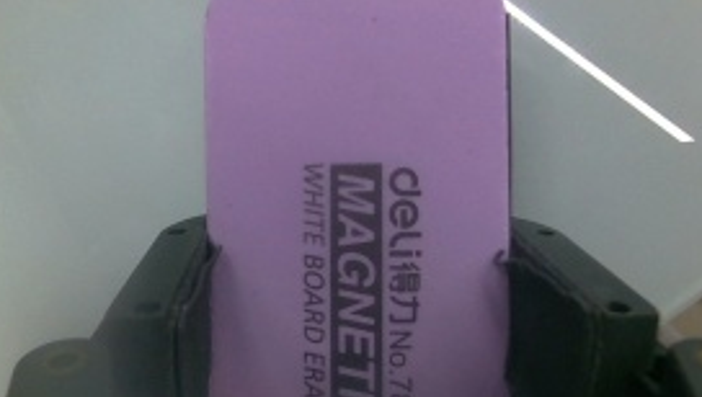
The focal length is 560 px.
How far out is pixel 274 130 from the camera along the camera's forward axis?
0.269ft

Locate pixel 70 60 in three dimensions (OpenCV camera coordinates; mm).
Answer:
(-86, -42, 166)

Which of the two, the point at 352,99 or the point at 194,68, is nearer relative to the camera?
the point at 352,99

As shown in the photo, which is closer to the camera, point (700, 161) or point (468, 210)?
point (468, 210)

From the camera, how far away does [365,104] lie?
82 millimetres

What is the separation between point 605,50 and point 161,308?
0.095 metres

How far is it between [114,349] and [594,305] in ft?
0.187

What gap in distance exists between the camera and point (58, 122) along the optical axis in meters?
0.168

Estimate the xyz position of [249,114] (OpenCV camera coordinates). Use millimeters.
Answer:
(-15, -12, 82)

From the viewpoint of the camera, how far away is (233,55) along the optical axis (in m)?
0.083

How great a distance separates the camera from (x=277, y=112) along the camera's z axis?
0.082 m

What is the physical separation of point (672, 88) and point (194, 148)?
0.107m

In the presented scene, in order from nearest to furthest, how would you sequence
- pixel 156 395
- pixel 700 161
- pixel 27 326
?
pixel 156 395, pixel 700 161, pixel 27 326

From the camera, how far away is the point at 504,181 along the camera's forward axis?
0.265ft

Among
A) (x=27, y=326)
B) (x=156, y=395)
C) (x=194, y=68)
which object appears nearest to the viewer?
(x=156, y=395)

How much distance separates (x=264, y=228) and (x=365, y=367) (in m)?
0.024

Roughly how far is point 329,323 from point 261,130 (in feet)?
0.097

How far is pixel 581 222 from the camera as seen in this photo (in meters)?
0.111

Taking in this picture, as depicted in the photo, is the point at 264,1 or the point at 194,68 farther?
the point at 194,68

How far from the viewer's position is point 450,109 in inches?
3.20

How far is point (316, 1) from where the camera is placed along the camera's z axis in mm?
83

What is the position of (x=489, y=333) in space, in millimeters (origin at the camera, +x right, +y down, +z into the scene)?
(19, 19, 79)
